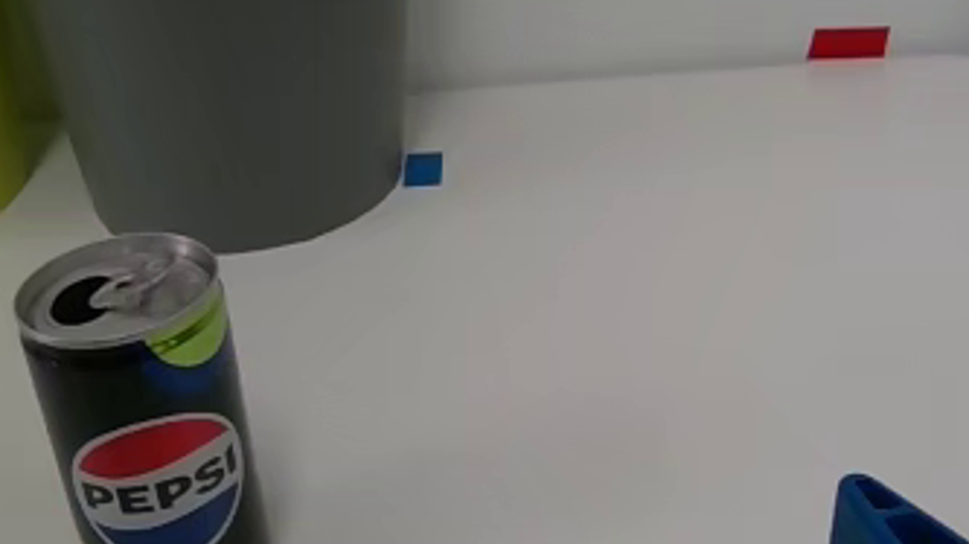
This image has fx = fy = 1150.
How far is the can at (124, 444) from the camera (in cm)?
29.1
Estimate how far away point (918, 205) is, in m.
0.505
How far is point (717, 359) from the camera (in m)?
0.416
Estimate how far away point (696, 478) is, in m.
0.360
